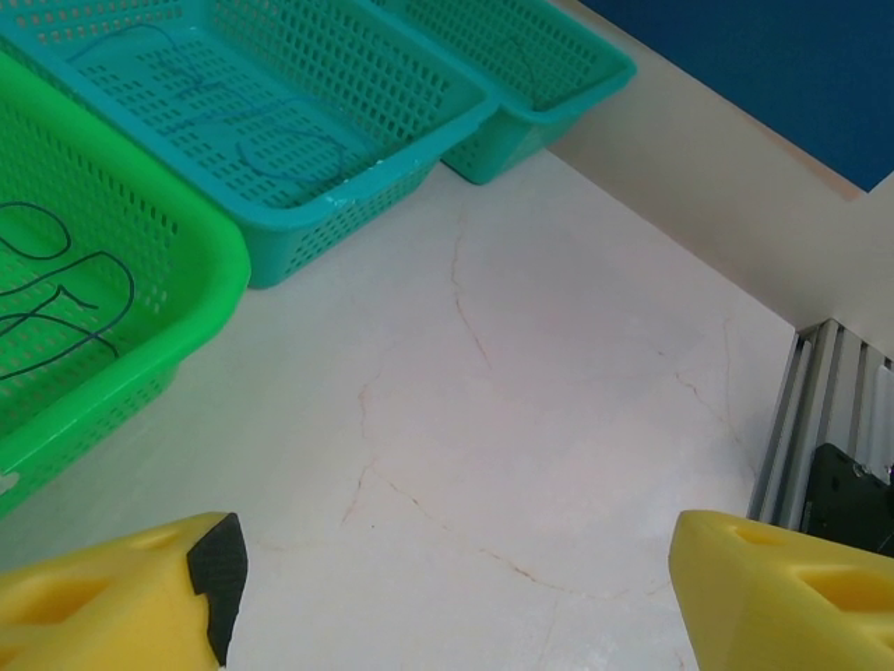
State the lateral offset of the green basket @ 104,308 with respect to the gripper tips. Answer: Left by 20.4 centimetres
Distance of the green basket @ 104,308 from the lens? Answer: Approx. 31.9 centimetres
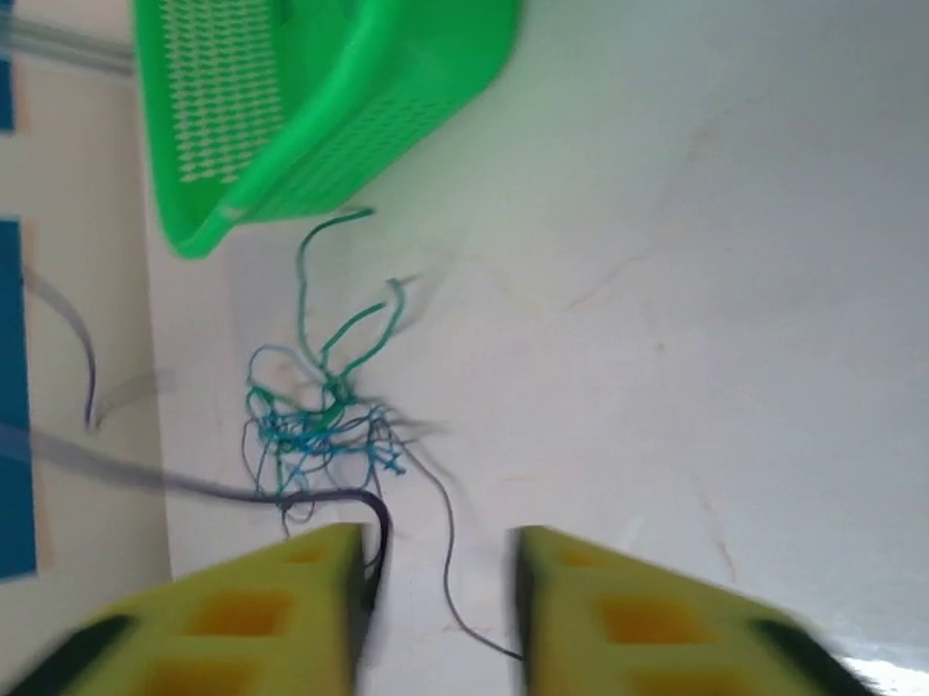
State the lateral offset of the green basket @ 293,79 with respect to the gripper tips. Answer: Left by 10.2 centimetres
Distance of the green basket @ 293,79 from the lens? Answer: Approx. 41.7 centimetres
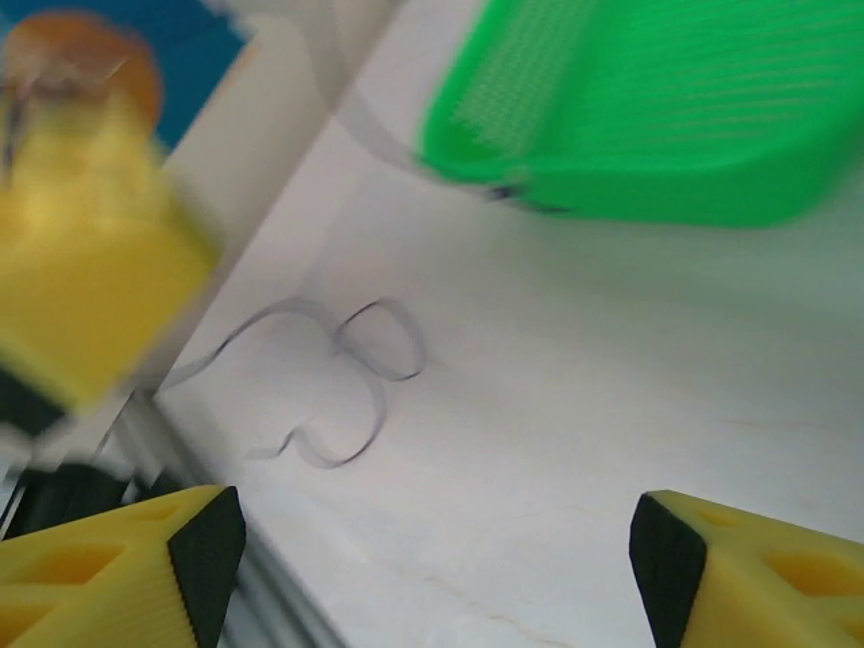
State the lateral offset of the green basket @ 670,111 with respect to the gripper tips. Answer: Right by 15.9 centimetres
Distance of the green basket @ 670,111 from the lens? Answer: Approx. 35.7 centimetres
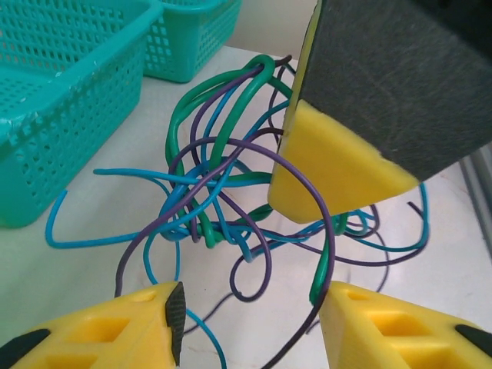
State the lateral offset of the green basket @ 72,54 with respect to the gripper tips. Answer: Left by 20.3 centimetres
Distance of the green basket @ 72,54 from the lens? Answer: Approx. 34.3 centimetres
